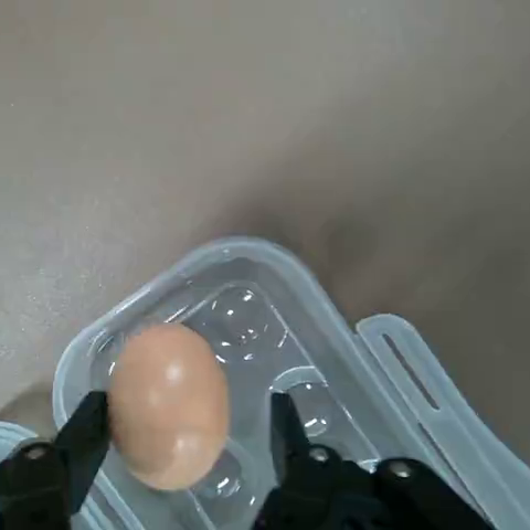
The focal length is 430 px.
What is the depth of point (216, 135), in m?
0.171
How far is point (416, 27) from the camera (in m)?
0.167
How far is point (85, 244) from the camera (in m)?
0.174
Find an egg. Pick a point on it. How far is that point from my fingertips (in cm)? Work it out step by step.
Where the fingertips would meet: pixel (191, 410), depth ≈ 15.6 cm
Egg: pixel (169, 402), depth ≈ 13.4 cm
Forward = object depth − fingertip depth = 13.4 − 15.6 = -2.2 cm
Right of the fingertips ≈ -0.6 cm
Down from the fingertips ≈ -1.0 cm
Straight-line distance = √(forward² + right² + down²) = √((-2.2)² + (-0.6)² + (-1.0)²) = 2.5 cm
